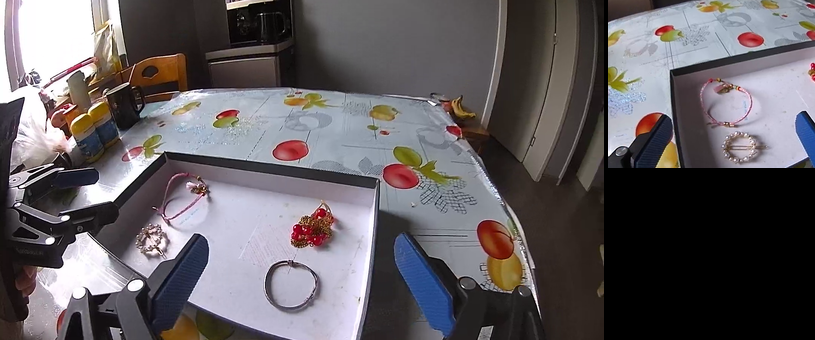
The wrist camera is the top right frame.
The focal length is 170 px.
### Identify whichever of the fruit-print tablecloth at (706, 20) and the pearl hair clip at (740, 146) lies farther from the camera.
The fruit-print tablecloth, by depth.

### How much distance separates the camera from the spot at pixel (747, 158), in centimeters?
Looks like 17.5cm.

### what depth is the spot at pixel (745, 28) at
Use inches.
The camera is 14.9in from the spot at pixel (745, 28).

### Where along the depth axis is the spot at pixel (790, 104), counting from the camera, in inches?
Estimated at 8.6in.

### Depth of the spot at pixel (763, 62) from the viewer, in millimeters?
261mm or so.

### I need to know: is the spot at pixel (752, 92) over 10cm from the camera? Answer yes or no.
Yes.

